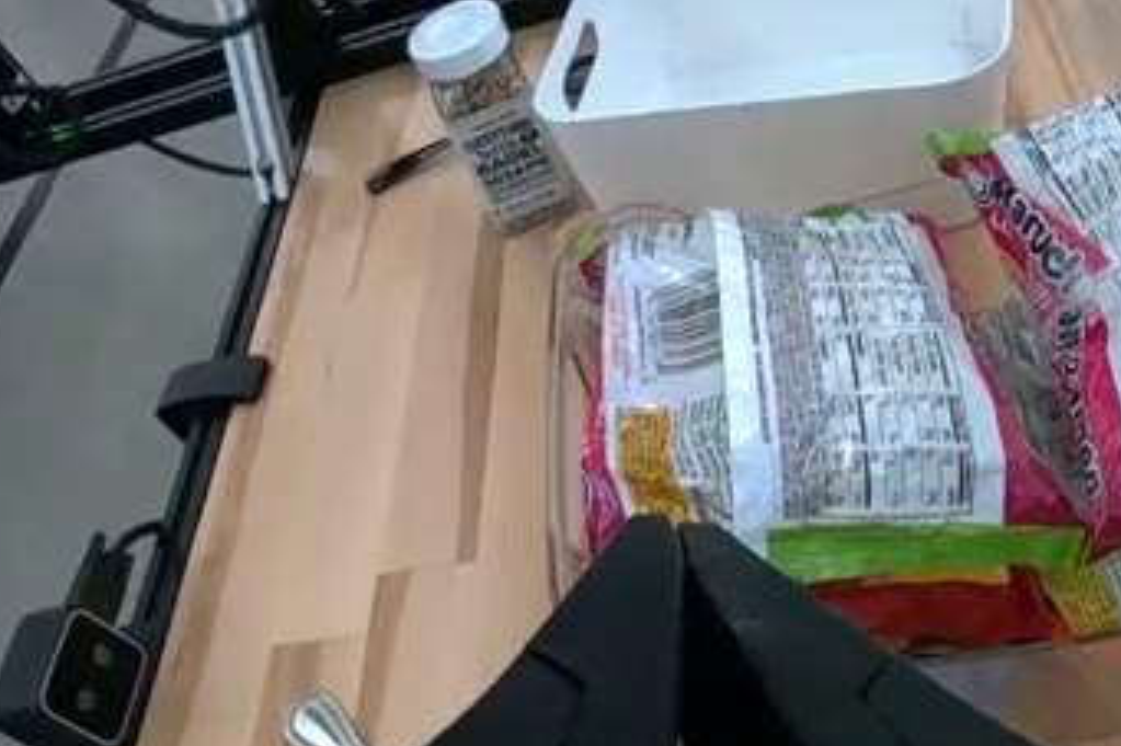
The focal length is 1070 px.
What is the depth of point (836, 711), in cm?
6.6
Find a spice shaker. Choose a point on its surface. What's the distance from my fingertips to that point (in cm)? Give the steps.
Where the fingertips would meet: at (686, 566), depth ≈ 10.9 cm
Spice shaker: at (471, 70), depth ≈ 46.8 cm
Forward = object depth - fingertip depth = 46.8 - 10.9 = 35.9 cm
Right of the fingertips ≈ -5.9 cm
Down from the fingertips ≈ -15.6 cm
Straight-line distance = √(forward² + right² + down²) = √(35.9² + (-5.9)² + (-15.6)²) = 39.6 cm
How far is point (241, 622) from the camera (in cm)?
44.6
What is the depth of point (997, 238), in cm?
29.2
